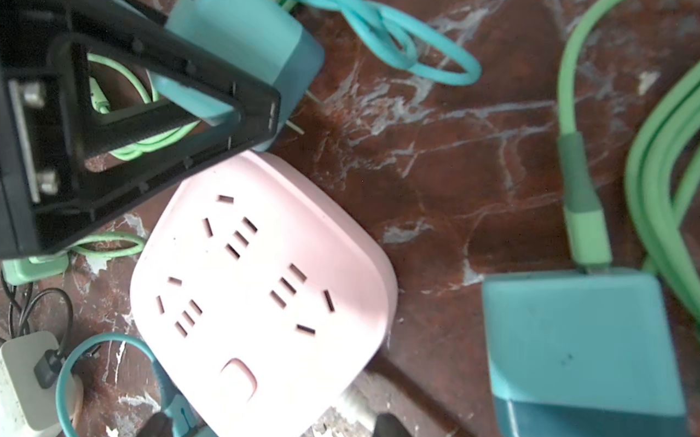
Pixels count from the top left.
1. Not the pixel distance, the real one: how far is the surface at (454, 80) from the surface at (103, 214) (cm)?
12.5 cm
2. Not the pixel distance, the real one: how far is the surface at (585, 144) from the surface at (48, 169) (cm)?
16.0 cm
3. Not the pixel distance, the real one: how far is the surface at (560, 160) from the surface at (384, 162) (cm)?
5.5 cm
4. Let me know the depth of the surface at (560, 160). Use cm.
13.0 cm
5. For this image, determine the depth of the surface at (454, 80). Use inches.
5.7 in
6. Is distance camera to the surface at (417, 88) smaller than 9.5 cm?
nope
